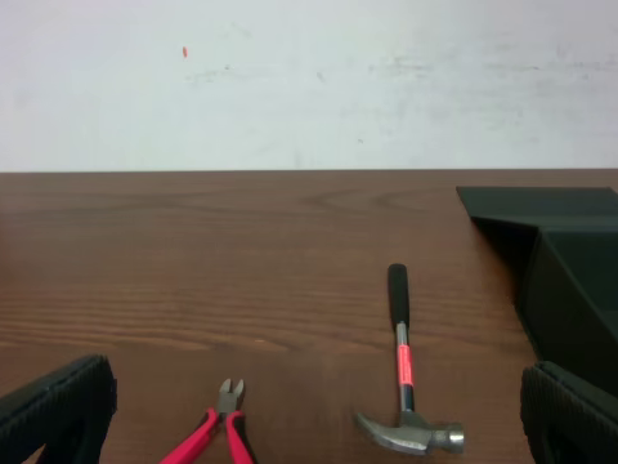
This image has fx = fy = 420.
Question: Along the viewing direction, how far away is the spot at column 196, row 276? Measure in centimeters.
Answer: Roughly 40.7 cm from the viewpoint.

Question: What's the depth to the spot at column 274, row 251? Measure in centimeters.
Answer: About 43.9 cm.

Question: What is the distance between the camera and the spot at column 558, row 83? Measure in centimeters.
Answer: Looks like 51.1 cm.

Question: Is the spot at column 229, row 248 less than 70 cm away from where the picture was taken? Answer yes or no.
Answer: yes

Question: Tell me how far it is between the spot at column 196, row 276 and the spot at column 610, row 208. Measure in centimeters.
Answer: That's roughly 46.8 cm.

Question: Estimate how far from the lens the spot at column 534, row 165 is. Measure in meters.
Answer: Its depth is about 0.570 m.

